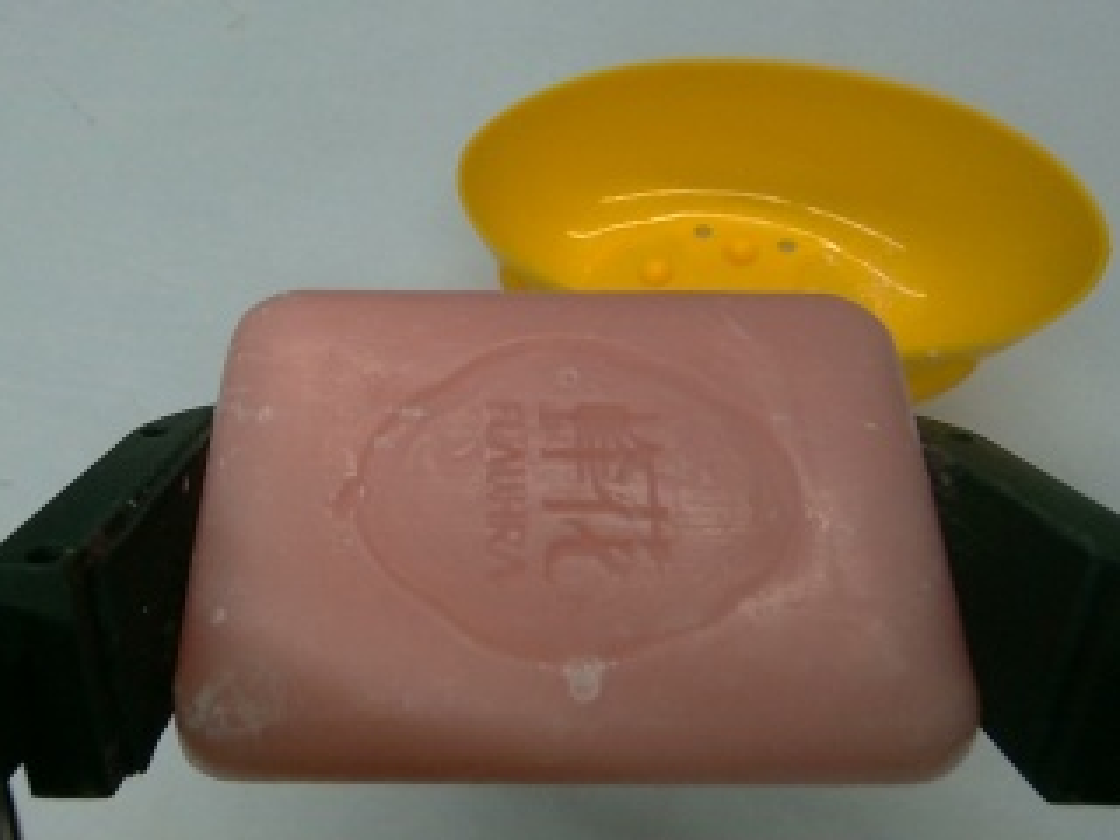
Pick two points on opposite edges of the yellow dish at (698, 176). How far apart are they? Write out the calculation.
Real size ≈ 12.5 cm
Opposite edges: (484, 128), (1090, 288)
Size in pixels = sqrt((1090 - 484)^2 + (288 - 128)^2) = 627 px
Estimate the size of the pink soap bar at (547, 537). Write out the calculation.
Real size ≈ 7.6 cm
Opposite edges: (197, 537), (939, 537)
Size in pixels = 939 - 197 = 742 px
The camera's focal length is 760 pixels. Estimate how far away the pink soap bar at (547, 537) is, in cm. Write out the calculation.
Depth = focal length * real size / size in pixels = 760 * 7.6 / 742 = 7.8 cm
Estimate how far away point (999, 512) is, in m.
0.07
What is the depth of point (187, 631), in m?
0.07
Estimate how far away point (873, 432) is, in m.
0.08
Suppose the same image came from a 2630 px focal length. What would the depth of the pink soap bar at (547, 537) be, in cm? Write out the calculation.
Depth = focal length * real size / size in pixels = 2630 * 7.6 / 742 = 26.9 cm
